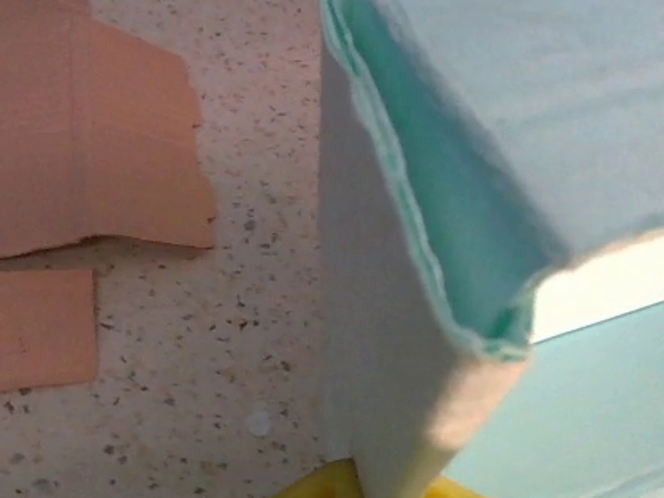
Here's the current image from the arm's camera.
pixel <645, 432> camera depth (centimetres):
13.8
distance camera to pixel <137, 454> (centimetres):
16.6
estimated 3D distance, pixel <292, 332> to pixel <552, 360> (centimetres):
8.3
